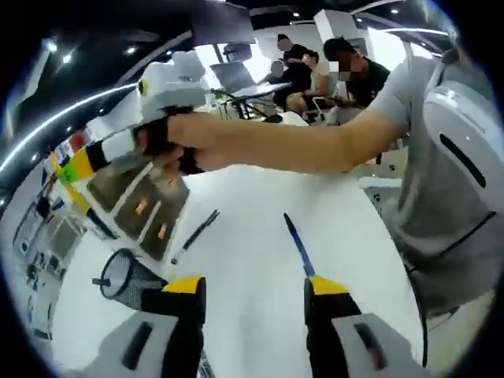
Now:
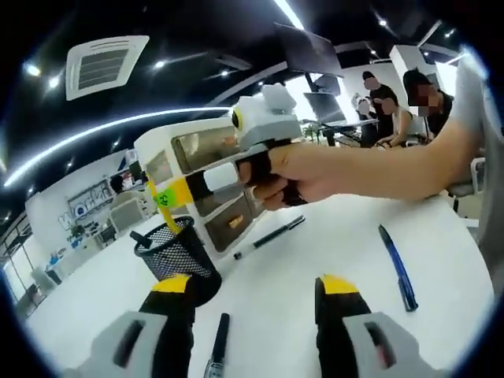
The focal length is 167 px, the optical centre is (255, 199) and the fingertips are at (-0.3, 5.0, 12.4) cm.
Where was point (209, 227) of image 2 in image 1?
[142, 244]
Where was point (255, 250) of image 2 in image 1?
[186, 252]
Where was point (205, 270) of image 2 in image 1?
[155, 282]
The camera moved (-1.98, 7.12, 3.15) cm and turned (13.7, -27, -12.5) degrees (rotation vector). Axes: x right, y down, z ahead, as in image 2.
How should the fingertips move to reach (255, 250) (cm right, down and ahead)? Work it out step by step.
Same point in image 1: (186, 252)
Lens distortion: small
Without the rotation = (186, 252) rotated by (-13.7, 27, 12.5) degrees = (251, 285)
Parallax in y = 285 - 250 = 35 px
Pixels from centre = 285 - 199 = 86 px
Depth = (focal length × move down - pixels from centre × move ahead) / parallax = (167 × 7.12 - 86 × 3.15) / 35 = (1189.04 - 270.9) / 35 = 918.14 / 35 = 26.2 cm
Right of the camera = (x - centre x) × depth / focal length = (255 - 255) × 26.2 / 167 = 0.0 cm
Down from the camera = (y - centre y) × depth / focal length = (250 - 199) × 26.2 / 167 = 8.0 cm
Offset = (right, down, depth) - fingertips = (0.0, 8.0, 26.2) - (-0.3, 5.0, 12.4) = (0.3, 3.0, 13.8) cm
Would closing now pinch that exact spot? no
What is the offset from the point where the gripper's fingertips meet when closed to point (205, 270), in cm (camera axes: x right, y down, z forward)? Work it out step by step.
Same point in image 1: (155, 282)
Lens distortion: too large to triangulate
Depth by eye ≈ 18.8 cm
Right of the camera ≈ -6.2 cm
Down from the camera ≈ 8.8 cm
Offset = (right, down, depth) - fingertips = (-6.2, 8.8, 18.8) - (-0.3, 5.0, 12.4) = (-5.9, 3.8, 6.4) cm
Would closing now pinch that exact spot? no
